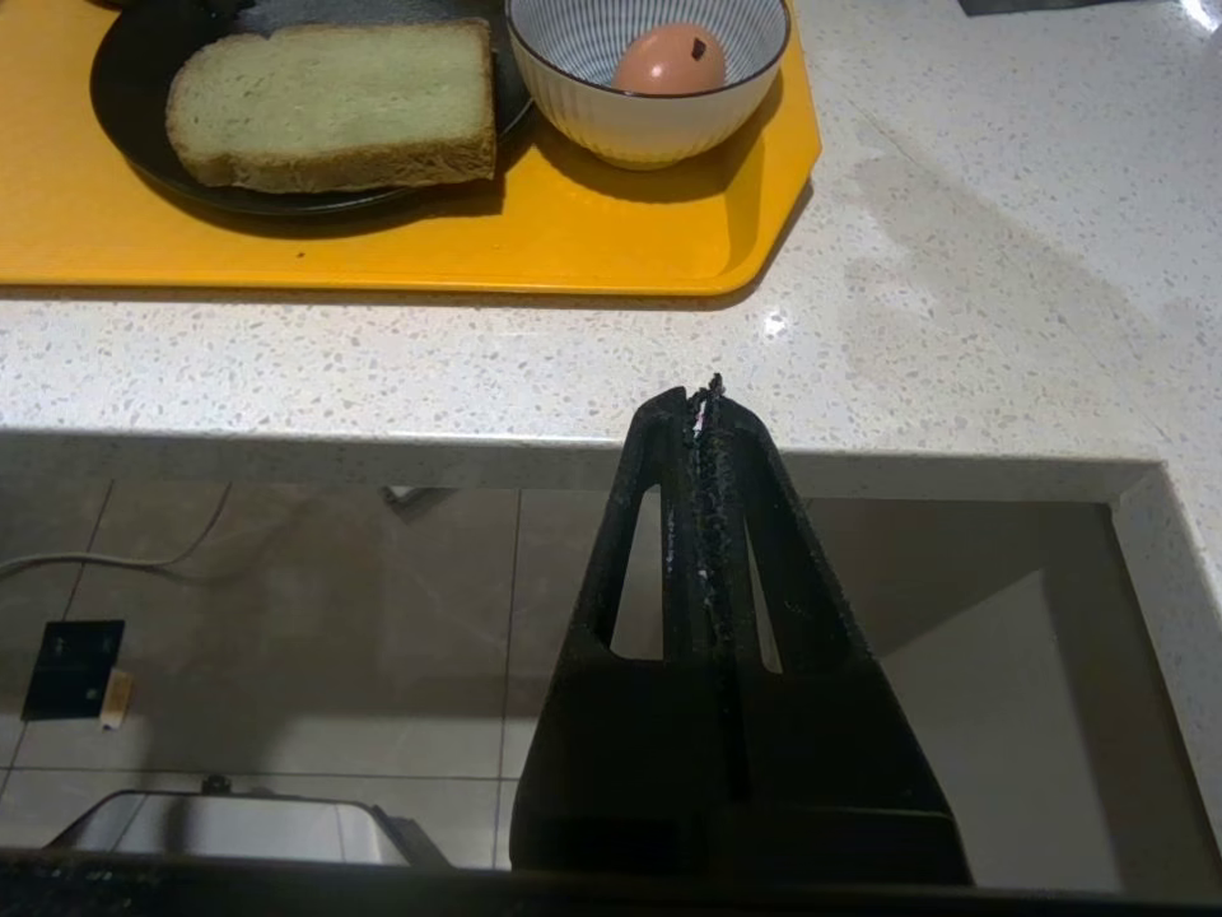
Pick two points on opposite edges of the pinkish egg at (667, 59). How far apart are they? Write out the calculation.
Physical size: about 4.4 cm
Edge pixels: (620, 62), (724, 57)
Apparent size = sqrt((724 - 620)^2 + (62 - 57)^2) = 104 px
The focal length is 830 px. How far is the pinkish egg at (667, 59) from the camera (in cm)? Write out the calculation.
Depth = focal length * physical size / apparent size = 830 * 4.4 / 104 = 35.1 cm
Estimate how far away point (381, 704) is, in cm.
107.3
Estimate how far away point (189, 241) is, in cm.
34.2
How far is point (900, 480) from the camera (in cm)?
32.8
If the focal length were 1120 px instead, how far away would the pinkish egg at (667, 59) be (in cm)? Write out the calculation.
Depth = focal length * physical size / apparent size = 1120 * 4.4 / 104 = 47.4 cm
